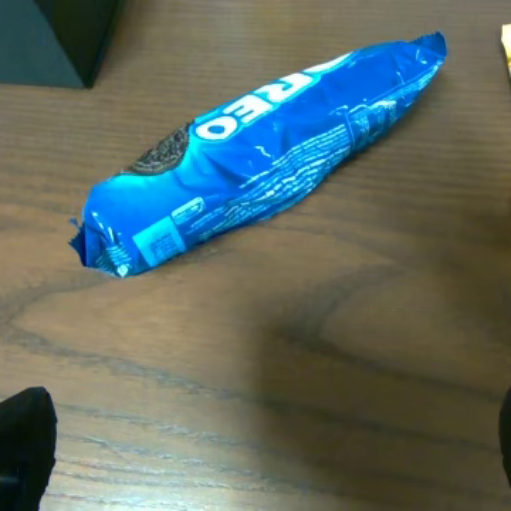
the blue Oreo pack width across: 5.3 cm
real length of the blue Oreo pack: 17.4 cm
